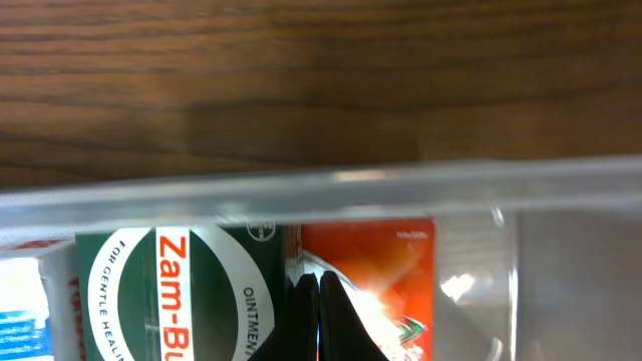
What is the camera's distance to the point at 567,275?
5.84 inches

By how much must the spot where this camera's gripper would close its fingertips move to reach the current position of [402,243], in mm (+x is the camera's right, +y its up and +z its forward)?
(28, 13, 14)

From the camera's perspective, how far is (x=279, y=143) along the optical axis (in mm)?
144

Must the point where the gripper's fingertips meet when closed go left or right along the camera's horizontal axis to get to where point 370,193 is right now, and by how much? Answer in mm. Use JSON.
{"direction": "right", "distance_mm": 24}

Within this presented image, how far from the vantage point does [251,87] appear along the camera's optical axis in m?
0.14

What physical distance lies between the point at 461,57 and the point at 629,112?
7.6 cm

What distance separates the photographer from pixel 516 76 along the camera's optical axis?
0.453 ft

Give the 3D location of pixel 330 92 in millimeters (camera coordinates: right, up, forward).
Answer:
(5, 37, 141)

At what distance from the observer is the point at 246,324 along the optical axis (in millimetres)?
88

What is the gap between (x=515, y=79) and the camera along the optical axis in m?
0.14

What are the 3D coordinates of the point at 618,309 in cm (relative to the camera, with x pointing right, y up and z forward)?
(13.9, -6.0, 15.0)

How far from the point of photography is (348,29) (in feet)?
0.45

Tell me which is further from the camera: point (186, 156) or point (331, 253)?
point (186, 156)

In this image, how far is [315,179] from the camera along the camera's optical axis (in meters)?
0.14

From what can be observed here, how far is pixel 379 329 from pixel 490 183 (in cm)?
8.1

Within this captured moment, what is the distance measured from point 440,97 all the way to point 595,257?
10.2cm

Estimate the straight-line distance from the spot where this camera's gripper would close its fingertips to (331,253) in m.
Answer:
0.02

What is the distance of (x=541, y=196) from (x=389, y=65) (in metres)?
0.09

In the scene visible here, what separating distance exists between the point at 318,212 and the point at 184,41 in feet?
0.31

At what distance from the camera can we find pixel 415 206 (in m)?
0.14

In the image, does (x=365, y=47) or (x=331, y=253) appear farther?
(x=365, y=47)

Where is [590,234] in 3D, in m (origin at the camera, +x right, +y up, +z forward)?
(0.123, -0.025, 0.146)

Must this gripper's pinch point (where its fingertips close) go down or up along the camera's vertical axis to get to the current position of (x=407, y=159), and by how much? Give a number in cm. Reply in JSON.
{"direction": "up", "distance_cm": 4.3}

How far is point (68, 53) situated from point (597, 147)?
0.772ft

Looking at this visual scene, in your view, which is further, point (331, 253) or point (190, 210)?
point (190, 210)
